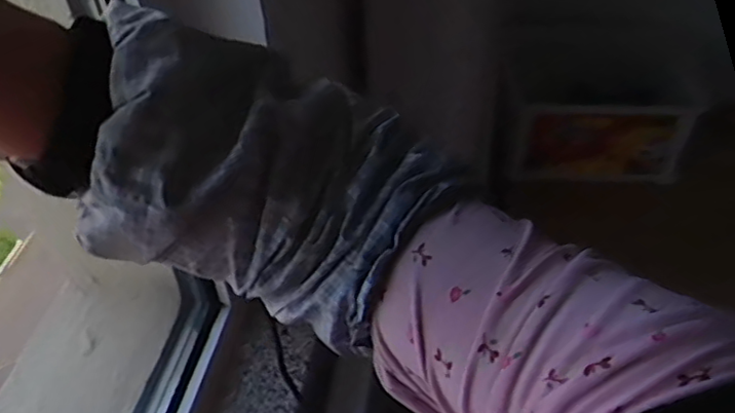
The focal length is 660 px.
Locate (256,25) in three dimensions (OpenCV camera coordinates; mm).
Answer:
(-90, -146, 530)

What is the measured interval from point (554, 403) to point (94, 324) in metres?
0.66

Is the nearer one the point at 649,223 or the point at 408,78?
the point at 408,78

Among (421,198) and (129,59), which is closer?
(129,59)

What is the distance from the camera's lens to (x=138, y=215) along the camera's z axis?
262mm

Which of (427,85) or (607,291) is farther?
(427,85)

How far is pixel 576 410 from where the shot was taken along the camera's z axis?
0.24 m

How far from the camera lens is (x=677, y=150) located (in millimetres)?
1024

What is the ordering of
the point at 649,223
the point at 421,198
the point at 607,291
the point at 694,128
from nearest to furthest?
the point at 607,291 < the point at 421,198 < the point at 694,128 < the point at 649,223

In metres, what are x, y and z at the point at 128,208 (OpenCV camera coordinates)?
(-0.095, 0.001, 0.261)

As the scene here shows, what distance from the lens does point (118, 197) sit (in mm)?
260

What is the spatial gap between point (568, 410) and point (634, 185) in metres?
0.95

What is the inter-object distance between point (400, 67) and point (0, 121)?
2.652ft

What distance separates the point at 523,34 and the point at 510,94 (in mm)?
158

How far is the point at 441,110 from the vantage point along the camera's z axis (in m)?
1.10

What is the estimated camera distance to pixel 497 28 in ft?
3.58

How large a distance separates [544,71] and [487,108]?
6.48 inches

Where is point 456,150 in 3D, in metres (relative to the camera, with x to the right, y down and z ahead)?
(0.153, -0.096, 1.129)

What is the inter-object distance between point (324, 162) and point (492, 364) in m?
0.12

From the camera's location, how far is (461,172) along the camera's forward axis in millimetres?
1160

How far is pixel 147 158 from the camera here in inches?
10.48

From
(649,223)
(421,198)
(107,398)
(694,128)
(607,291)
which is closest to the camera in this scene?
(607,291)

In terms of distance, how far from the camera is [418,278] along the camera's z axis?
29.4 centimetres
